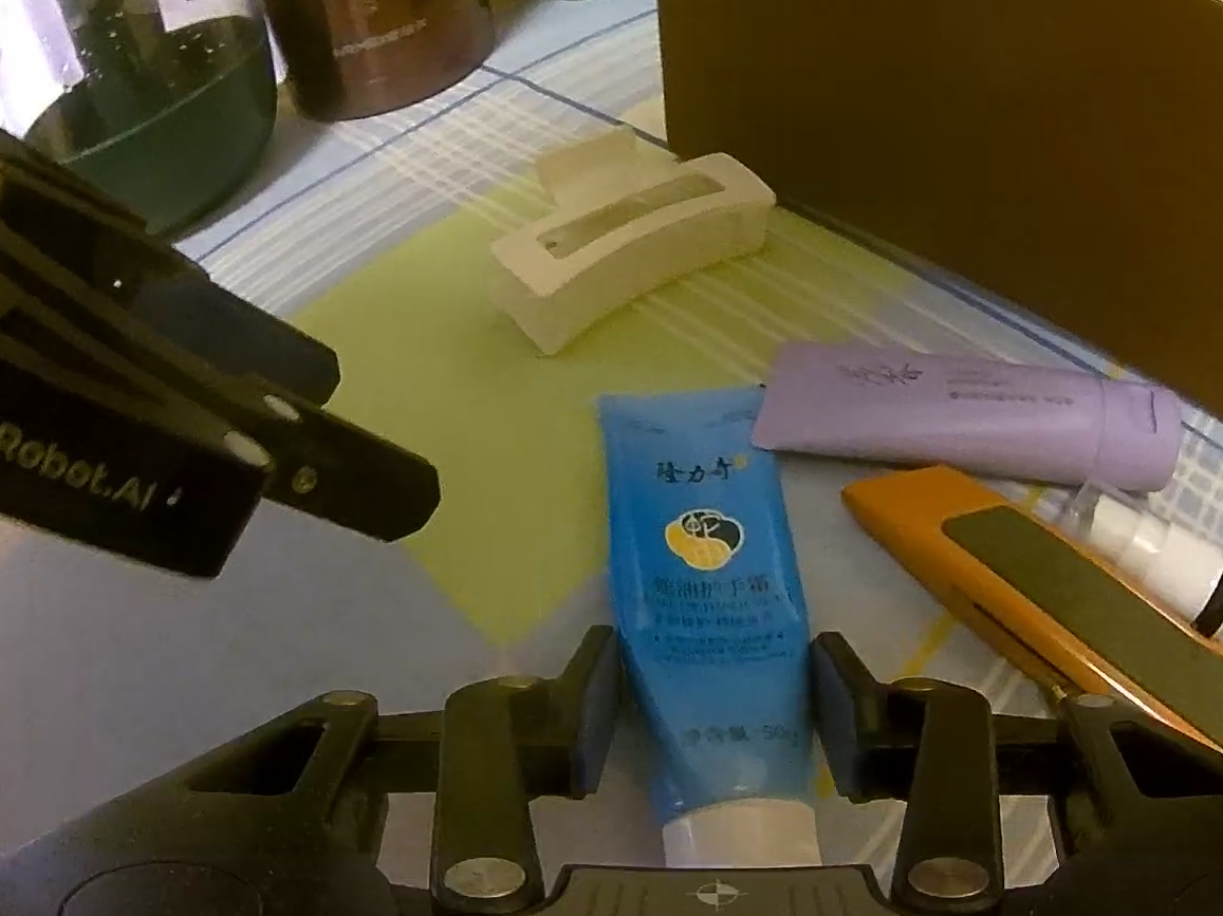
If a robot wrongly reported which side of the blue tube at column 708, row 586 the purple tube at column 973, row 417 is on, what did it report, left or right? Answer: left
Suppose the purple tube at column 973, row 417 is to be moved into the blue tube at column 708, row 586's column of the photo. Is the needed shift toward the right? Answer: no
